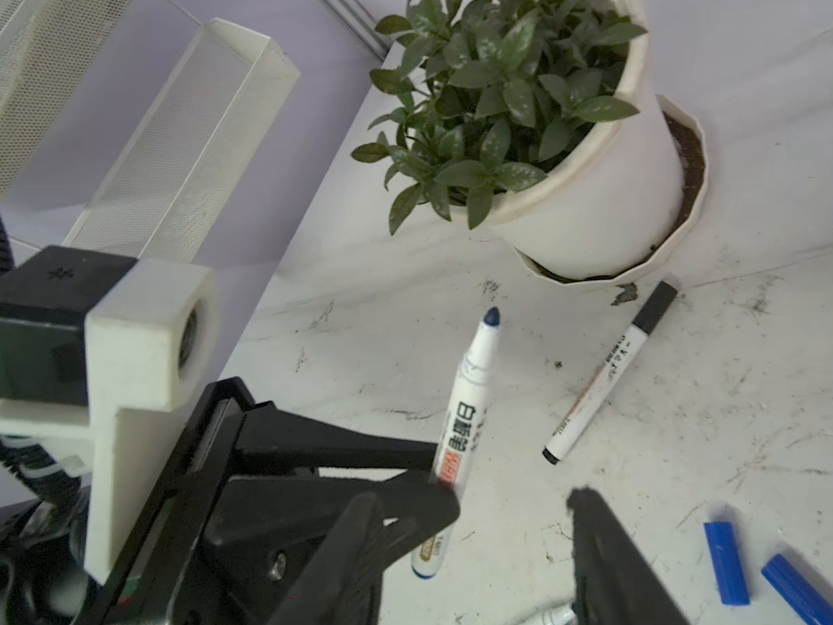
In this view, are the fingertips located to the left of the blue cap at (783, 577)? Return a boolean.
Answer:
true
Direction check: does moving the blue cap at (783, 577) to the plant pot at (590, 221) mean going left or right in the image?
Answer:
left
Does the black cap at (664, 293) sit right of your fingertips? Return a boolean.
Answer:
true
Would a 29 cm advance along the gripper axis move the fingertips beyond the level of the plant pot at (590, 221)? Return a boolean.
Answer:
true
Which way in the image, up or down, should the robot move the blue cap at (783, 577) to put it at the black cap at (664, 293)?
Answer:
up
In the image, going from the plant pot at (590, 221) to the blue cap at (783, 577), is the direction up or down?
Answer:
down
